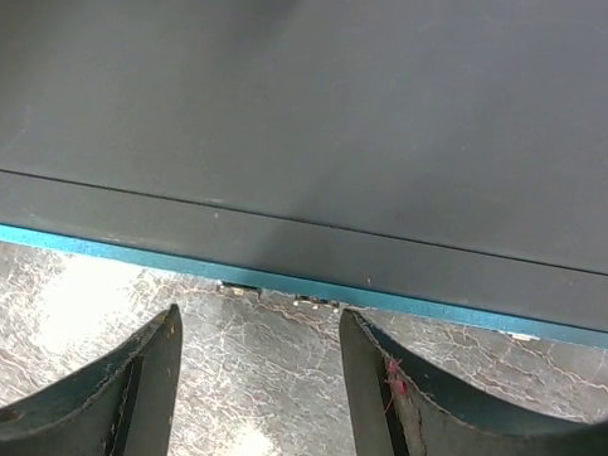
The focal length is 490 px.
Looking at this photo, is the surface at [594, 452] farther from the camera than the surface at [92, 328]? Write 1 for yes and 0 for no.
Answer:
0
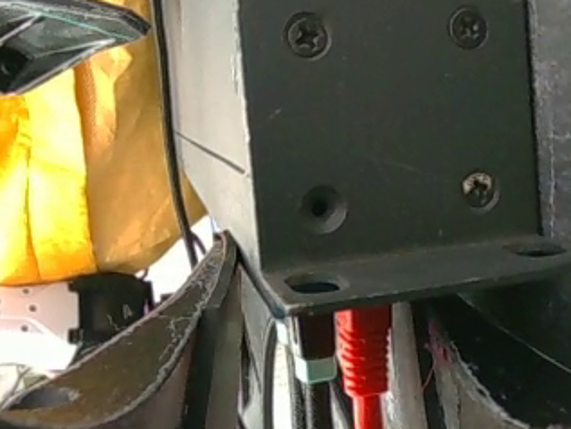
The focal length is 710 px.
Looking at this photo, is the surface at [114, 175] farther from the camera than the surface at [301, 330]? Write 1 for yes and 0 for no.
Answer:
1
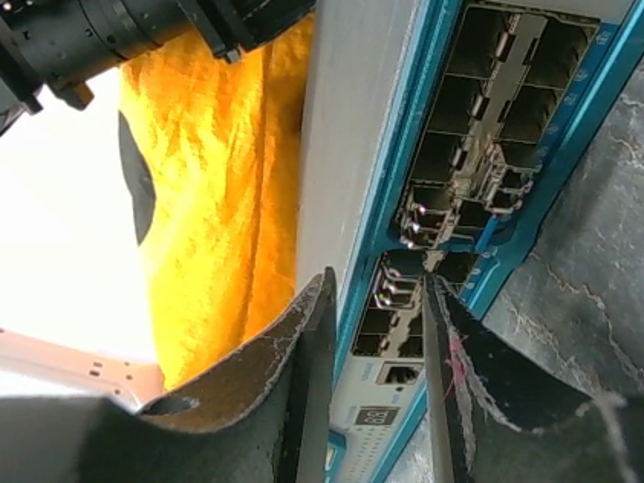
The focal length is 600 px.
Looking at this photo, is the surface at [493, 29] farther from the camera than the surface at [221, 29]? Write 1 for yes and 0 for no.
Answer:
0
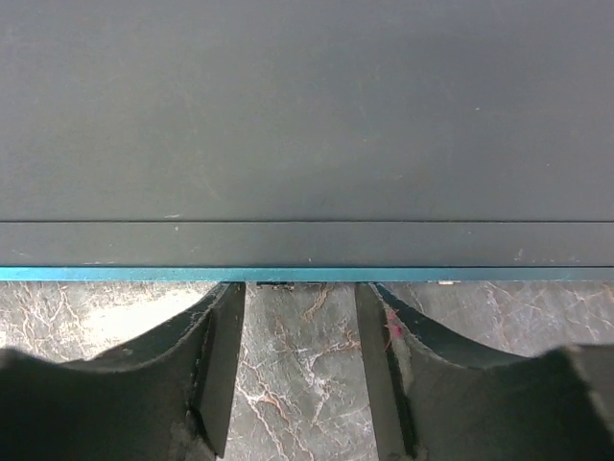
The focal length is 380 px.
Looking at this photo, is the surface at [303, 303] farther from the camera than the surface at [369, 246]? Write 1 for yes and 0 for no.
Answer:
1
